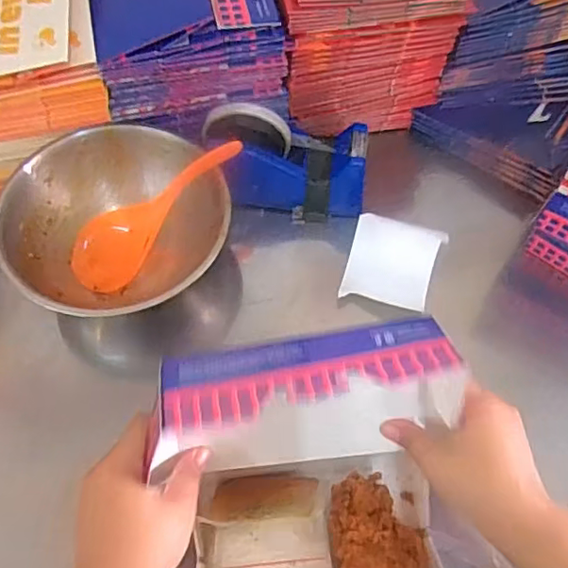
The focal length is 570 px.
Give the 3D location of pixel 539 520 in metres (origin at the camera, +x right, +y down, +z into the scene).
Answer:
(0.149, 0.138, 0.334)

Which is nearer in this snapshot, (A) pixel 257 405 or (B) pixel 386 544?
(A) pixel 257 405

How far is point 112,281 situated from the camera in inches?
21.13

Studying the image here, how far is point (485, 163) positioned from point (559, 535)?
0.382 m

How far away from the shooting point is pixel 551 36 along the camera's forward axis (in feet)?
1.894

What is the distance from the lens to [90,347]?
595mm

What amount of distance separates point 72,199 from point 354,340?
33.5 cm

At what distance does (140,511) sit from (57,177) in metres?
0.332

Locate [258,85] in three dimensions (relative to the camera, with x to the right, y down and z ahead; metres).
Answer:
(-0.024, -0.187, 0.538)

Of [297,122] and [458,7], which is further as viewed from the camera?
[297,122]

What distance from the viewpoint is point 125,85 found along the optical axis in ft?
1.681

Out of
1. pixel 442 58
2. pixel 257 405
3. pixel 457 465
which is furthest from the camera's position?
pixel 442 58

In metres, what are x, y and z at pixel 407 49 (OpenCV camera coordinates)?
(0.118, -0.225, 0.545)

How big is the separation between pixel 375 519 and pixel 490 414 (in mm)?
117

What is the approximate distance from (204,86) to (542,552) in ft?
1.483

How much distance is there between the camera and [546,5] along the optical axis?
21.61 inches

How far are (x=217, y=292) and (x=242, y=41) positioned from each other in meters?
0.246

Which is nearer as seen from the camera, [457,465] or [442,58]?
[457,465]

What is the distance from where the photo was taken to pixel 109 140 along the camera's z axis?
54.1cm

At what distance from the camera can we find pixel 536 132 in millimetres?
587

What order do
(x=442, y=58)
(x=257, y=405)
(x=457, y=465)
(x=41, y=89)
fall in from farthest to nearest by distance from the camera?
1. (x=442, y=58)
2. (x=41, y=89)
3. (x=457, y=465)
4. (x=257, y=405)

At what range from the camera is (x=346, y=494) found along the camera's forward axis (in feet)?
1.375

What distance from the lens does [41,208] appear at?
1.754 feet
